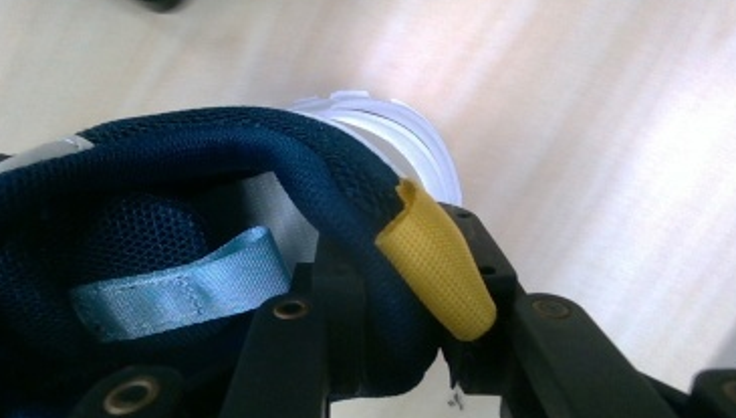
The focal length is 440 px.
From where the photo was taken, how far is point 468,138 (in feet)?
0.601

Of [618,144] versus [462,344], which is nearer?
[462,344]

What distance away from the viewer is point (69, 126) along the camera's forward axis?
7.18 inches

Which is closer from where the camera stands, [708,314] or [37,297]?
[37,297]

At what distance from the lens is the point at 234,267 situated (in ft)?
0.355

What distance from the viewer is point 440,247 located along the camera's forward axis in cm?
7.9

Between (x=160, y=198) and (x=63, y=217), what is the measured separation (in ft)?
0.066

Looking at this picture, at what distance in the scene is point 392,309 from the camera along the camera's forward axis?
0.085m

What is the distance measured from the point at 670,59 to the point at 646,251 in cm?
7.9

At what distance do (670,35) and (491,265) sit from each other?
0.515 feet

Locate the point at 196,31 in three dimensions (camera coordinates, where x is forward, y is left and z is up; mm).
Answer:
(179, 71, 73)

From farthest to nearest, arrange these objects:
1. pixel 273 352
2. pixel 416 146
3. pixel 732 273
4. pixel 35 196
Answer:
pixel 732 273, pixel 416 146, pixel 35 196, pixel 273 352

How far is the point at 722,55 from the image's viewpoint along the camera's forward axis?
17.9 cm

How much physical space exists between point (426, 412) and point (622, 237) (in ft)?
0.371

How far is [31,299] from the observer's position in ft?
0.300

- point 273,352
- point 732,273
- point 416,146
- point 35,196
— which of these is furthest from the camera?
point 732,273

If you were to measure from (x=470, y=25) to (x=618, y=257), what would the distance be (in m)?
0.115

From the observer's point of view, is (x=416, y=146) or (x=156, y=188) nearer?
(x=156, y=188)

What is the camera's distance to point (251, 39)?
179 mm

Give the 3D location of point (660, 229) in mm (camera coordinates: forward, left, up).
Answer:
(185, -122, -8)

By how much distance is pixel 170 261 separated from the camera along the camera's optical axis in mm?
104

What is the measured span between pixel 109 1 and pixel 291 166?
0.148 metres

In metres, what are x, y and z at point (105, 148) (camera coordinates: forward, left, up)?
(0.090, 0.055, 0.013)
